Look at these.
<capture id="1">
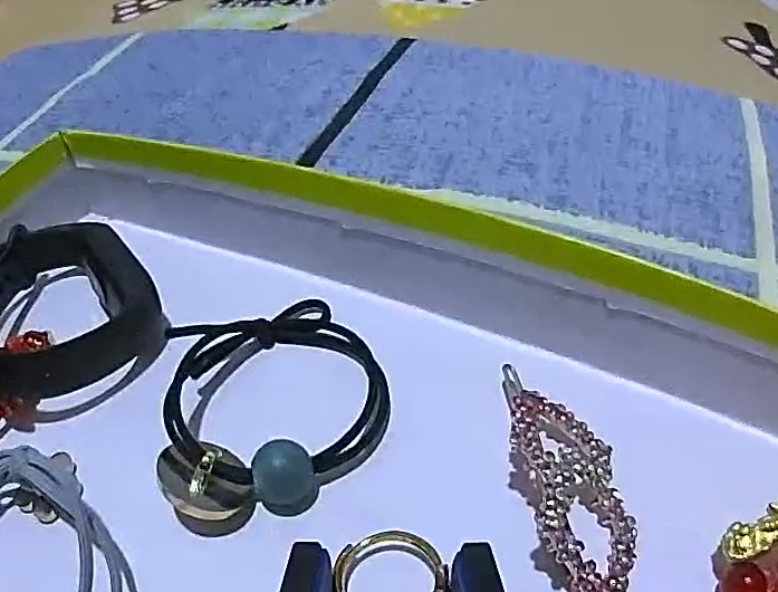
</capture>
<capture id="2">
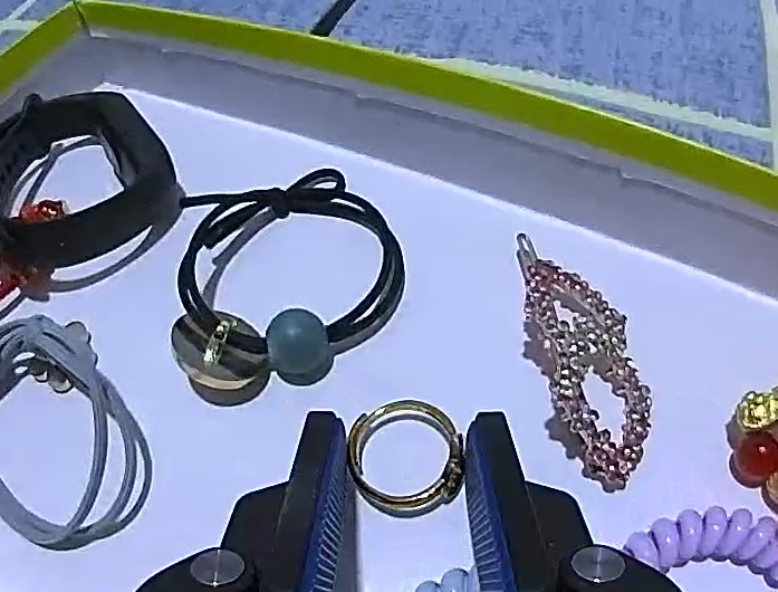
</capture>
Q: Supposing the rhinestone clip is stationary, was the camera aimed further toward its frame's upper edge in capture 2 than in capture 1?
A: No
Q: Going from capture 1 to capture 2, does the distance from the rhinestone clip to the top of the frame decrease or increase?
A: Decrease
